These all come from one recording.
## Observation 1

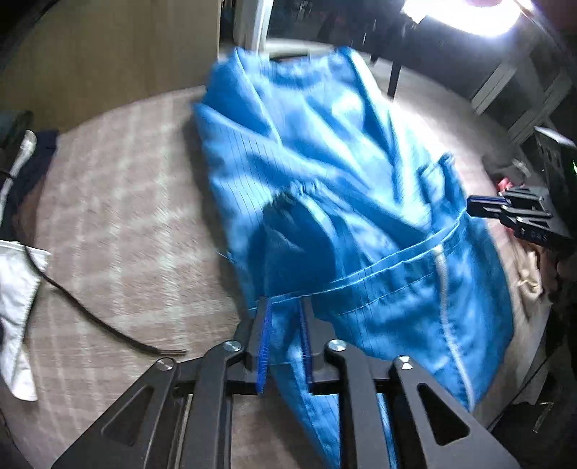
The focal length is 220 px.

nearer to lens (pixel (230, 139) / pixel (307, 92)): Pixel (230, 139).
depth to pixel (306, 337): 0.084 meters.
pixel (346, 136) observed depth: 0.226 meters.
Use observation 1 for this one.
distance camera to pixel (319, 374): 0.066 meters.
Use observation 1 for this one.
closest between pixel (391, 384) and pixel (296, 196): Pixel (391, 384).
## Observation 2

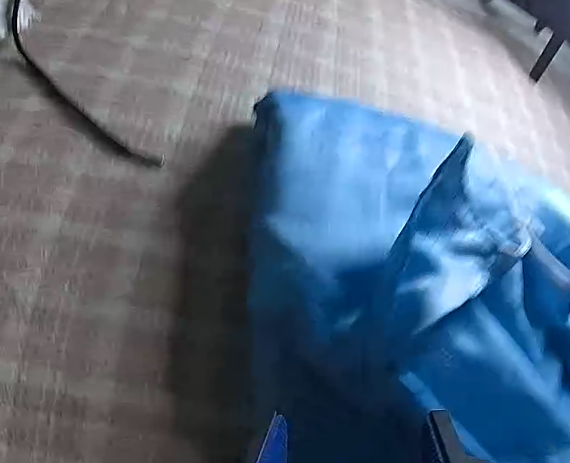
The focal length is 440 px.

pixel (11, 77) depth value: 0.273 meters.
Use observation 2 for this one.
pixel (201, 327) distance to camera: 0.241 meters.
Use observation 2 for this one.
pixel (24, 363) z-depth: 0.198 meters.
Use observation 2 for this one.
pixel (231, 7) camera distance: 0.383 meters.
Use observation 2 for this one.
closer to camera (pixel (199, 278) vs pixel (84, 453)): Pixel (84, 453).
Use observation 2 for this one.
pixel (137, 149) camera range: 0.280 meters.
